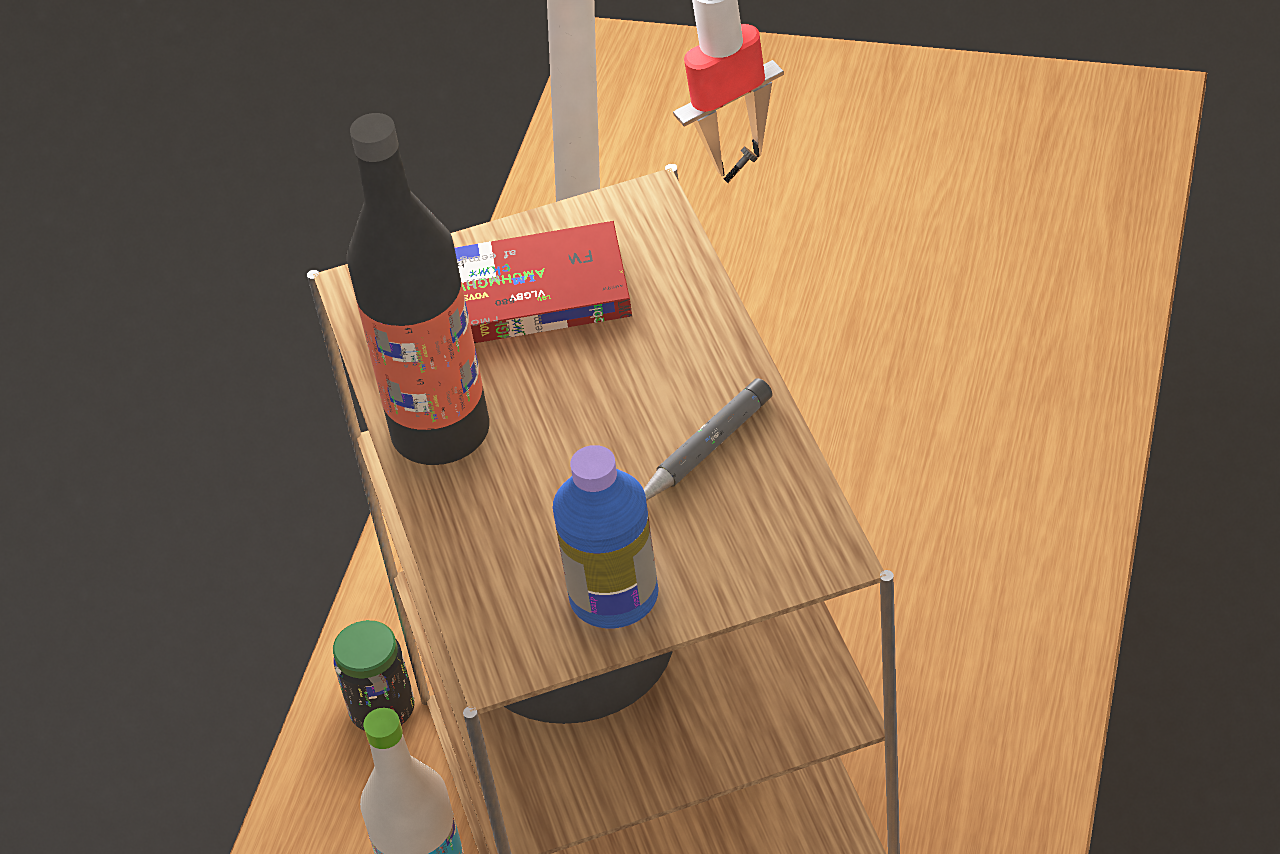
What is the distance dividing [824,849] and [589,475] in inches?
21.72

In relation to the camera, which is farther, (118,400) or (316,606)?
(118,400)

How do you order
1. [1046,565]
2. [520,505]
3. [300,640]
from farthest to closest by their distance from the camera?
1. [300,640]
2. [1046,565]
3. [520,505]

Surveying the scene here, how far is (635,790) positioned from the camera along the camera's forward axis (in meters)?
1.876

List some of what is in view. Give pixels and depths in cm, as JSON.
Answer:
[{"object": "bottle", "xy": [404, 796], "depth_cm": 210.2}]

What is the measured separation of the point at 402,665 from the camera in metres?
2.377

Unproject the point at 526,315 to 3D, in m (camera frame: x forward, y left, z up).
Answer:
(1.918, 0.088, 0.086)

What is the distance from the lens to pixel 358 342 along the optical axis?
1944 mm

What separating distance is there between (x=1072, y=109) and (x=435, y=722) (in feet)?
3.610

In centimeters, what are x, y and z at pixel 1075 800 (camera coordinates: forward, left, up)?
(229.8, -40.4, -34.7)

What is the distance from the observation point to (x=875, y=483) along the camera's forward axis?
2.574 meters

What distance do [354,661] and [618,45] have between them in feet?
3.422

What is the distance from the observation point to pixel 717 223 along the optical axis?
2.855 m

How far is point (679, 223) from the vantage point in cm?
200.1

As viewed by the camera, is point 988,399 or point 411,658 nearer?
point 411,658

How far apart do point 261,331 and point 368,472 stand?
185.5 cm

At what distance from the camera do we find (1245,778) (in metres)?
3.218

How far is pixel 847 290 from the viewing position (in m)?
2.764
